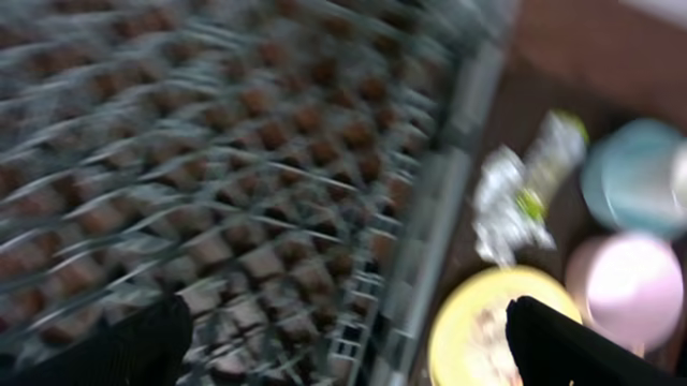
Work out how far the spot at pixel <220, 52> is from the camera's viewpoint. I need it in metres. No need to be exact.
0.34 metres
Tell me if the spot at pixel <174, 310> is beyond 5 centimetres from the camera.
yep
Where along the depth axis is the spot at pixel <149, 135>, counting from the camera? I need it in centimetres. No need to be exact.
34 centimetres
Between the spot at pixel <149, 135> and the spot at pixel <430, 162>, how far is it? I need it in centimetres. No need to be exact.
27 centimetres
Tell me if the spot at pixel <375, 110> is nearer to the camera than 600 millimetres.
yep
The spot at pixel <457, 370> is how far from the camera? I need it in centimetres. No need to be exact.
38 centimetres
